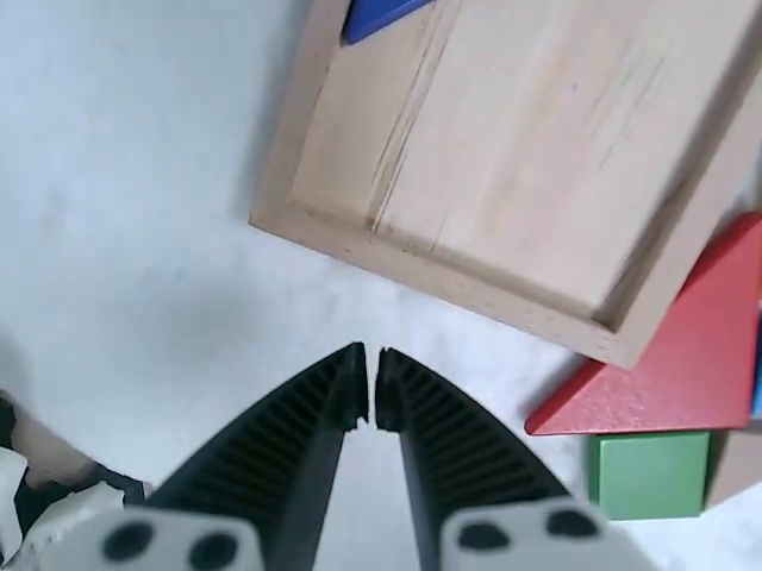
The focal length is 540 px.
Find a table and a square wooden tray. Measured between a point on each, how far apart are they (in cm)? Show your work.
Table: at (120, 179), depth ≈ 16.3 cm
Square wooden tray: at (536, 156), depth ≈ 15.6 cm
Gap in the image plane ≈ 12.4 cm
Depth gap = 16.3 − 15.6 = 0.7 cm
Distance = √(gap in the image plane² + depth gap²) = √(12.4² + 0.7²) = 12.4 cm
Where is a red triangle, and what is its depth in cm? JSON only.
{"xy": [679, 370], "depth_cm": 16.8}
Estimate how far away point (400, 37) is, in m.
0.146
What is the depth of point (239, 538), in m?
0.072
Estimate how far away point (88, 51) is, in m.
0.151
